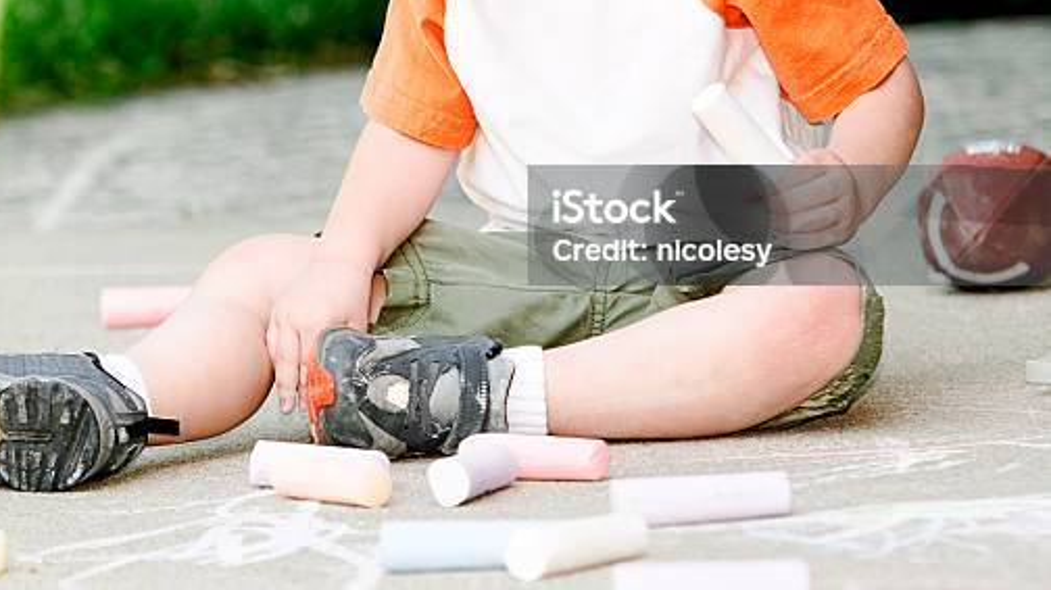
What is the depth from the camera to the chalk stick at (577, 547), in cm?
236.5
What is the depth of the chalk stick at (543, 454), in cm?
254.4
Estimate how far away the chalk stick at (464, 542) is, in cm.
237.8
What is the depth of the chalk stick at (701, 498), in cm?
244.2
